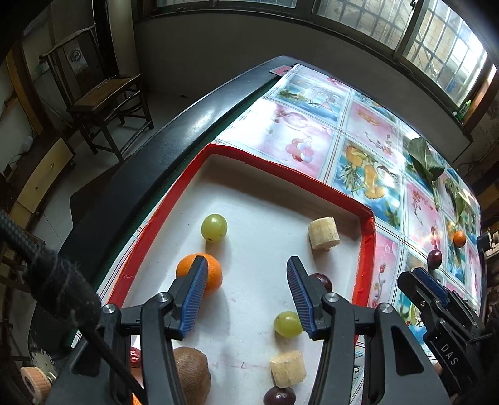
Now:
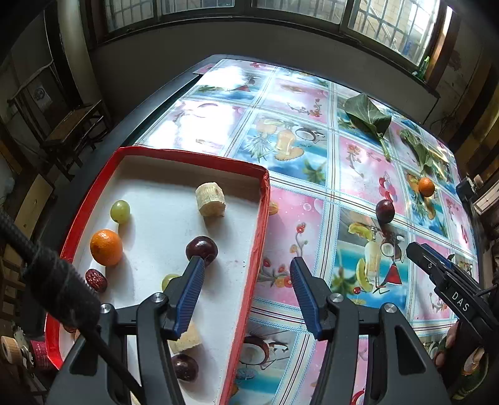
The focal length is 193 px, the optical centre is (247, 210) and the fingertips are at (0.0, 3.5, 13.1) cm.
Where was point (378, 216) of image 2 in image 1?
[429, 262]
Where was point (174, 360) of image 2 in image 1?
[276, 393]
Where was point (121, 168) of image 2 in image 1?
[204, 168]
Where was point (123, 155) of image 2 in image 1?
[211, 153]
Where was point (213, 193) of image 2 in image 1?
[334, 231]
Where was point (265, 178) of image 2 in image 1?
[371, 221]
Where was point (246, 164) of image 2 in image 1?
[356, 203]
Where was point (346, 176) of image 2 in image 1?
[412, 222]
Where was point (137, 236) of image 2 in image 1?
[235, 261]
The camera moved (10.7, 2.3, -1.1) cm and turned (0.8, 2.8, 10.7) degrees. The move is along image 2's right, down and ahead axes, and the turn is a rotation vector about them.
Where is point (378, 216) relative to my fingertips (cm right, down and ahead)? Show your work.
Same point in image 1: (429, 262)
Lens distortion: too large to triangulate
Depth ~ 20.5 cm
Right of the camera ~ 16.8 cm
Down from the camera ~ 0.7 cm
From the fingertips = (right, down, depth) - fingertips = (16.8, 0.7, 20.5) - (0.0, 3.5, 13.1) = (16.8, -2.8, 7.4) cm
Between the fingers? no
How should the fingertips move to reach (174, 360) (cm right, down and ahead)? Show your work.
Same point in image 1: (276, 393)
Lens distortion: too large to triangulate
Depth ~ 11.2 cm
Right of the camera ~ -5.9 cm
Down from the camera ~ 12.1 cm
From the fingertips = (right, down, depth) - fingertips = (-5.9, 12.1, 11.2) - (0.0, 3.5, 13.1) = (-5.9, 8.6, -1.9) cm
Between the fingers? no
